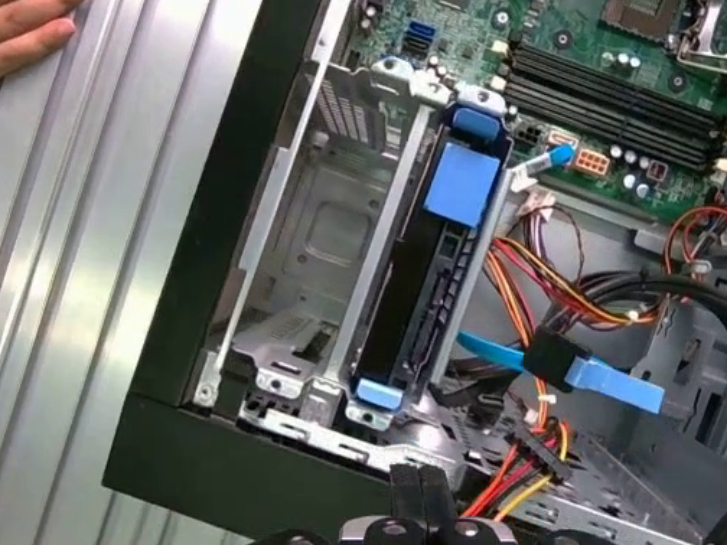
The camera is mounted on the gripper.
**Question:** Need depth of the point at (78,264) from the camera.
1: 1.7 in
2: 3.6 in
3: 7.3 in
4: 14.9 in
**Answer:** 4

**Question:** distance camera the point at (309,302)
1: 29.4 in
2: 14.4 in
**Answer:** 2

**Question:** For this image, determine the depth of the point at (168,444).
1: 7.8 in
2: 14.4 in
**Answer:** 1

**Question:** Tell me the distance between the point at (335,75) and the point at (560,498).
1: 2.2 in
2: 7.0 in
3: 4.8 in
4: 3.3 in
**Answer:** 2

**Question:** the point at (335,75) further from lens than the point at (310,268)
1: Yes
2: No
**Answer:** 2

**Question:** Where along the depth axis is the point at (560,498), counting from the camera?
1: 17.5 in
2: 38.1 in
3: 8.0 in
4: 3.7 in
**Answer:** 3

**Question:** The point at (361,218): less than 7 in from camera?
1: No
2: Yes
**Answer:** 1

